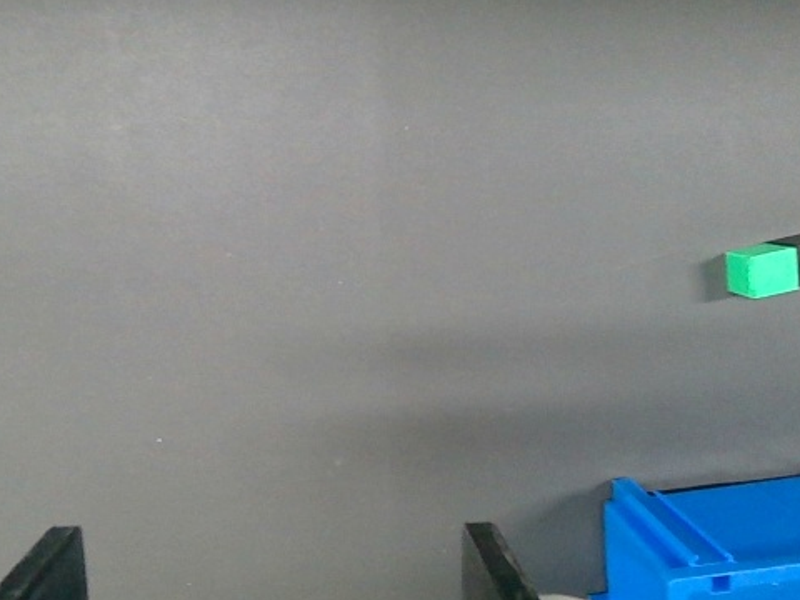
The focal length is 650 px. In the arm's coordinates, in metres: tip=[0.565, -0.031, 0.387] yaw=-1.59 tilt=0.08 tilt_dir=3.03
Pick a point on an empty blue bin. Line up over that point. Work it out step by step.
Empty blue bin: pixel (712, 550)
Going straight down, the gripper lands at: (308, 319)
Error right in the picture ~ 0.297 m
Error up in the picture ~ -0.161 m
Picture right, in the arm's axes = (cos(yaw), sin(yaw)) = (cos(-1.59), sin(-1.59)) = (-0.019, -1.000)
Picture up, in the arm's axes = (-sin(yaw), cos(yaw)) = (1.000, -0.019)
Move = error right * picture right + error up * picture up = 0.297 * (-0.019, -1.000) + (-0.161) * (1.000, -0.019) = (-0.167, -0.294) m
Goal = tip + move = (0.565, -0.031) + (-0.167, -0.294) = (0.398, -0.325) m
Distance to move = sqrt((-0.167)**2 + (-0.294)**2) = 0.338 m
Lined up before moving (within 0.02 m)? 0.338 >= 0.02, so no
